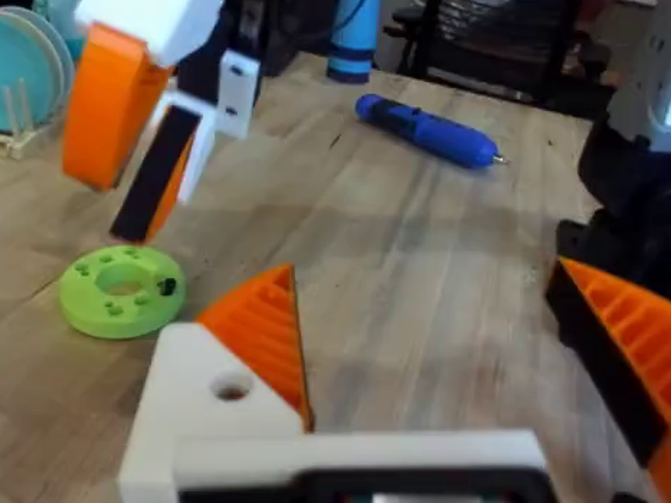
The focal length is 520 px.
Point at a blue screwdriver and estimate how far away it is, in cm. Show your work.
Location: (458, 143)
Edge pixels: (355, 104), (506, 162)
Span in pixels = sqrt((506 - 355)**2 + (162 - 104)**2) = 162 px
Real span ~ 21.7 cm
Distance from the camera = focal length * real span / span in pixels = 520 * 21.7 / 162 = 69.7 cm
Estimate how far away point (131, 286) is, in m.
0.408
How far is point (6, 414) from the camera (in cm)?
31.2
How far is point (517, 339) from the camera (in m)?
0.419
